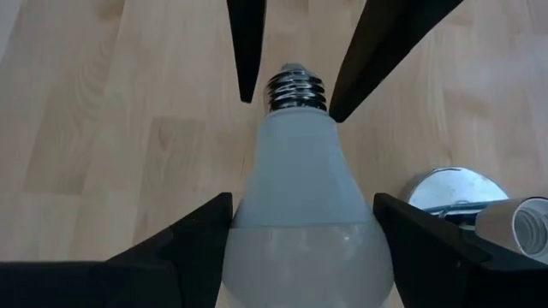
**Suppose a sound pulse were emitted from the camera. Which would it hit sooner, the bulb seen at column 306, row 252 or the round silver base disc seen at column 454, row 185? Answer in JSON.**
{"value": "the bulb"}

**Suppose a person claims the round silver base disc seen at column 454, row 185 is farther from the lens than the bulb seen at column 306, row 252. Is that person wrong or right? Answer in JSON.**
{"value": "right"}

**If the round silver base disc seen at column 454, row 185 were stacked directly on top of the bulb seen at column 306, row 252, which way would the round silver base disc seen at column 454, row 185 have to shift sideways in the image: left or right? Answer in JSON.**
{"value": "left"}

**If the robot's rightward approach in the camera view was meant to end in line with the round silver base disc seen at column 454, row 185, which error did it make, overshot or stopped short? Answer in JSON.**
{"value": "stopped short"}

